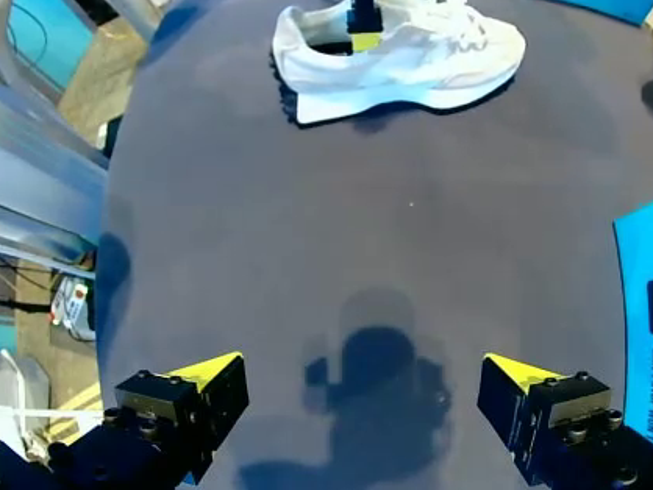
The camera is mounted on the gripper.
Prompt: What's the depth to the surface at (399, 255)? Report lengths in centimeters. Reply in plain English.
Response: From the viewpoint of this photo, the surface at (399, 255) is 30.5 centimeters away.

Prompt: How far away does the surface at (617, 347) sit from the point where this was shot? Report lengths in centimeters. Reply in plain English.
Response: In this image, the depth of the surface at (617, 347) is roughly 24.2 centimeters.

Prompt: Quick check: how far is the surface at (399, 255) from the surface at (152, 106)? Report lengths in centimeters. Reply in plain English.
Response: Taking depth into account, the surface at (399, 255) and the surface at (152, 106) are 39.9 centimeters apart.

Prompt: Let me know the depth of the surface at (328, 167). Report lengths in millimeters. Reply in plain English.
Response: The camera sees the surface at (328, 167) at a depth of 334 millimeters.

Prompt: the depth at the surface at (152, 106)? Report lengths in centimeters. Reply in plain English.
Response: The distance between the lens and the surface at (152, 106) is 40.1 centimeters.

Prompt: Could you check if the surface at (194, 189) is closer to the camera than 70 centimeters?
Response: Yes

